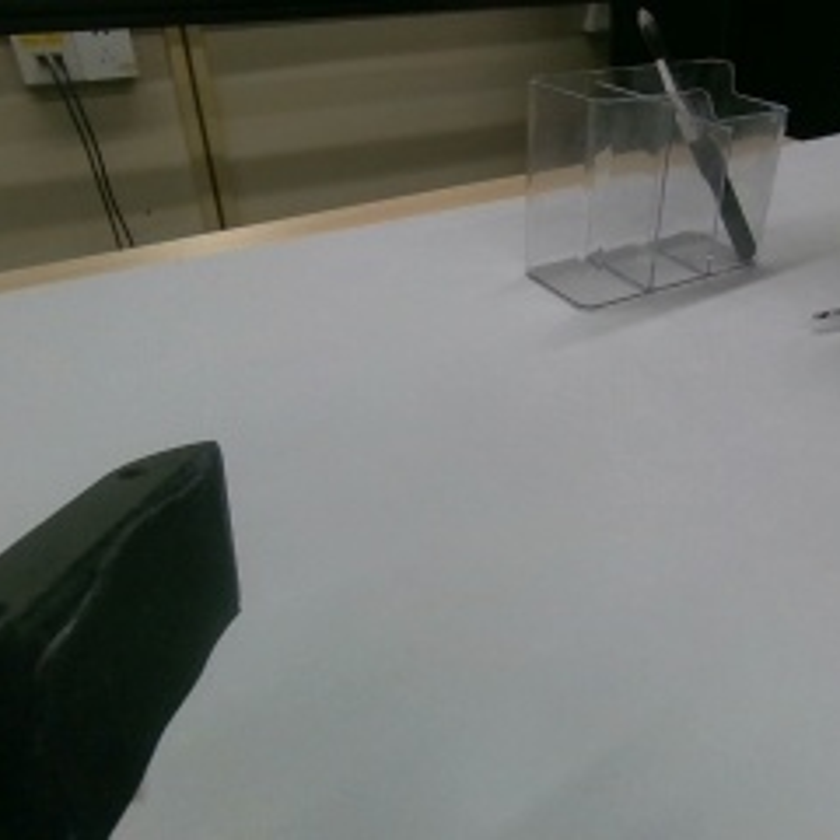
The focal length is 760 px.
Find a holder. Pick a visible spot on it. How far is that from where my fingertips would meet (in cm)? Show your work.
Where the fingertips would meet: pixel (577, 470), depth ~ 11.4 cm
Holder: pixel (652, 152), depth ~ 35.1 cm
Ahead = object depth - fingertip depth = 35.1 - 11.4 = 23.7 cm
Right of the fingertips ~ 5.5 cm
Down from the fingertips ~ -13.1 cm
Straight-line distance = sqrt(ahead**2 + right**2 + down**2) = sqrt(23.7**2 + 5.5**2 + (-13.1)**2) = 27.6 cm
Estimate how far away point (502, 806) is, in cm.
17.1
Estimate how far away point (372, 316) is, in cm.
37.0
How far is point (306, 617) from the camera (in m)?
0.216
